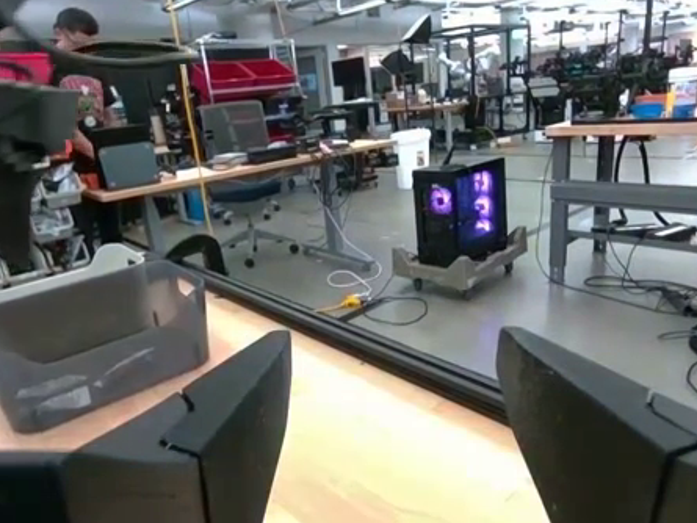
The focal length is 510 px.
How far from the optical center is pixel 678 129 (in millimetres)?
1565

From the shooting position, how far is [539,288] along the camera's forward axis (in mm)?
2543

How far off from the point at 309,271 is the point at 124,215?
1.226 m

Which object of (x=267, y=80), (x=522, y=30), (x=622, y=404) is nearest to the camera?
(x=622, y=404)

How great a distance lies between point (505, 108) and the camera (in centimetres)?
465.5

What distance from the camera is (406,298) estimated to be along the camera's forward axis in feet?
8.520

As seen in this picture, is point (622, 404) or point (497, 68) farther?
point (497, 68)

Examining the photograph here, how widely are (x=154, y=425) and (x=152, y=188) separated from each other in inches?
112.06

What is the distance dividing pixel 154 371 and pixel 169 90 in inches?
144.29

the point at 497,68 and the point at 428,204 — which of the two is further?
the point at 497,68

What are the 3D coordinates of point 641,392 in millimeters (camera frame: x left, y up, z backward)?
(-43, -19, -74)

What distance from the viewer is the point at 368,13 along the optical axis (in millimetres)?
4686

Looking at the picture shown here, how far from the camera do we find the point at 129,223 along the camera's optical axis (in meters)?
3.312

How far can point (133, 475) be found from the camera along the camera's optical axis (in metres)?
0.044

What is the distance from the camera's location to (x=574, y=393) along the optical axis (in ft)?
0.252

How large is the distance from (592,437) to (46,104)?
359mm

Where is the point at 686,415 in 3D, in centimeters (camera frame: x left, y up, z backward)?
(-4.5, -2.0, -6.7)

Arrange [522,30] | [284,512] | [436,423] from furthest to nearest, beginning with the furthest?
[522,30] → [436,423] → [284,512]

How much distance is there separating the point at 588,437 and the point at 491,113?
499.2 cm

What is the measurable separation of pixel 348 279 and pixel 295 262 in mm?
545

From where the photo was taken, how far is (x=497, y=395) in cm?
38.2

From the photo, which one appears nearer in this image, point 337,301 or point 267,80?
point 337,301

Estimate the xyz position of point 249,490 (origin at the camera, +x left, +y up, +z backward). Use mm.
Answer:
(15, -34, -76)
